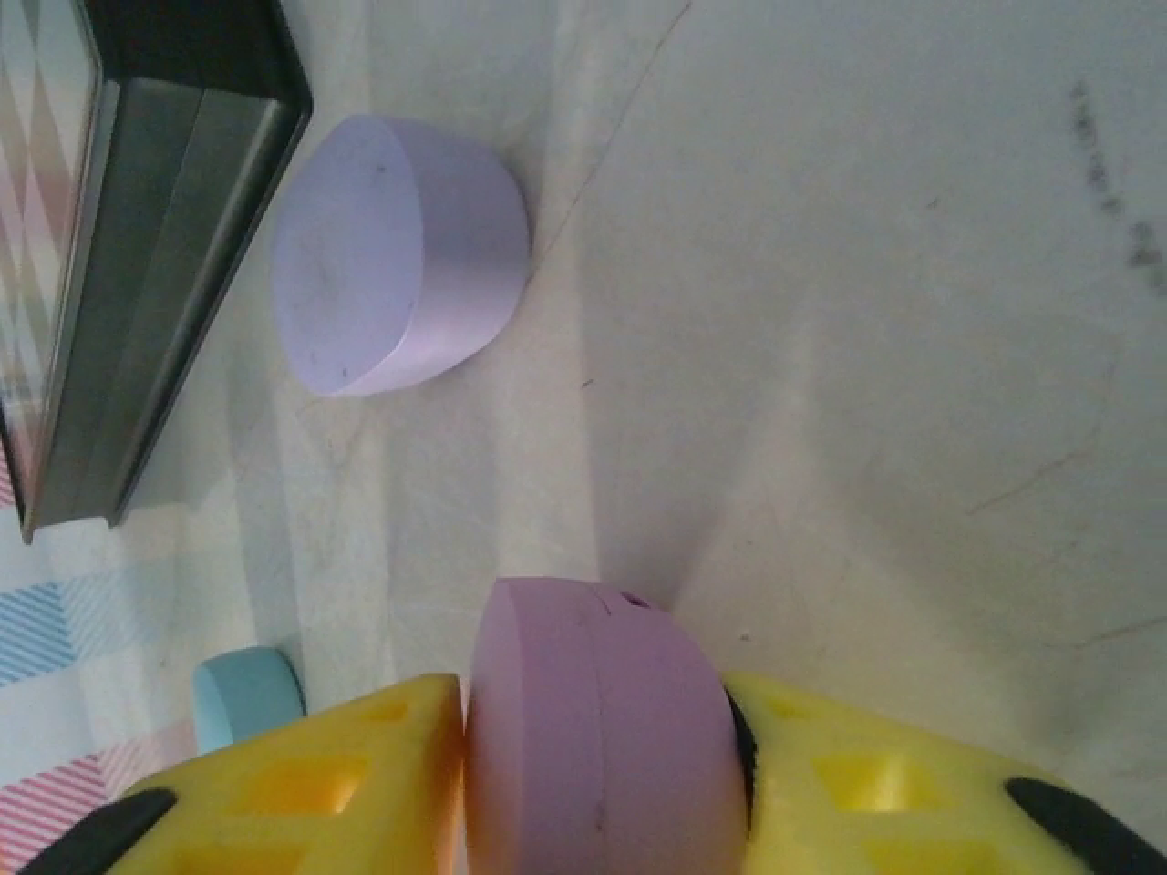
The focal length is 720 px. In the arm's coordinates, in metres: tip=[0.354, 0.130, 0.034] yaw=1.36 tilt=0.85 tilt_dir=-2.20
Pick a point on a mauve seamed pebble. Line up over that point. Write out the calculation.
Mauve seamed pebble: at (602, 702)
Where the gripper would land: (586, 710)
Gap right in the image ≈ 0.013 m
Gap up in the image ≈ 0.010 m
Image right, in the arm's axes = (cos(yaw), sin(yaw)) = (cos(1.36), sin(1.36)) = (0.209, 0.978)
Image up, in the arm's axes = (-sin(yaw), cos(yaw)) = (-0.978, 0.209)
Move = gap right × image right + gap up × image up = 0.013 × (0.209, 0.978) + 0.010 × (-0.978, 0.209) = (-0.007, 0.015) m
Goal = tip + move = (0.354, 0.130) + (-0.007, 0.015) = (0.347, 0.145) m
Distance to move = √((-0.007)² + 0.015²) = 0.017 m
Lined up before the move (within 0.02 m)? 0.017 < 0.02, so yes
